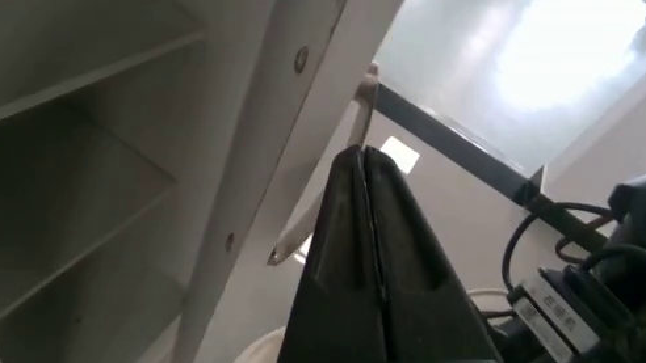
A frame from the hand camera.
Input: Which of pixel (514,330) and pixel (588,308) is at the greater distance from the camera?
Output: Pixel (514,330) is further.
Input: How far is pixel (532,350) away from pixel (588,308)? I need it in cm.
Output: Roughly 5.5 cm.
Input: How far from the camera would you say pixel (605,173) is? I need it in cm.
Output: Pixel (605,173) sits about 118.0 cm away.
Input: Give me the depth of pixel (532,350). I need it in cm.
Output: Around 23.7 cm.
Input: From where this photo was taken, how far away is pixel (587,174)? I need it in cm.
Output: Approximately 122.1 cm.
